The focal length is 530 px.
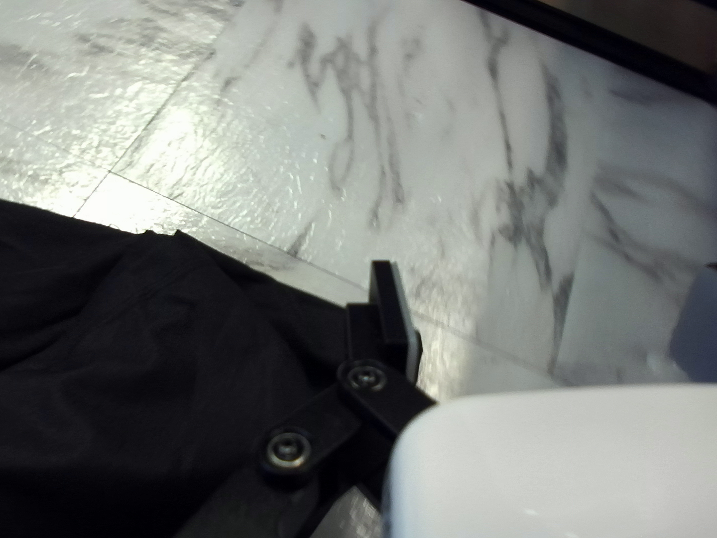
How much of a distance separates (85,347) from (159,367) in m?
0.04

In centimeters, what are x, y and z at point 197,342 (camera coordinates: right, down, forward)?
(-7.6, 3.5, 24.3)

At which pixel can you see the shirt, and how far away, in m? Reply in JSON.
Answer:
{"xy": [107, 358], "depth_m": 0.223}

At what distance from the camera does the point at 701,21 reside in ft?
1.80

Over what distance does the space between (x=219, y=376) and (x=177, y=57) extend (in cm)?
26.0

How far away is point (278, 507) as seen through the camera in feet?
0.28

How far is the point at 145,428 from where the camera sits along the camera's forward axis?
204 mm

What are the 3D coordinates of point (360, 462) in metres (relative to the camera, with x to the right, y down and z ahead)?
(0.000, 0.038, 0.103)

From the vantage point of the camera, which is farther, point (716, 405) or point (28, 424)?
point (28, 424)

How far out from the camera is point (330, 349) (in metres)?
0.28

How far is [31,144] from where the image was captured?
1.052 feet

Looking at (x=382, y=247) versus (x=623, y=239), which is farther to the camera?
(x=623, y=239)

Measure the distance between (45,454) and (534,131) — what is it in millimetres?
388

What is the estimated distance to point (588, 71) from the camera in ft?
1.54

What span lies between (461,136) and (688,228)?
183 mm

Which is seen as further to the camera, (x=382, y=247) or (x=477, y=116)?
(x=477, y=116)

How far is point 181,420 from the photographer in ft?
0.70

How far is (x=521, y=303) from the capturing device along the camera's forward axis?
0.35 meters
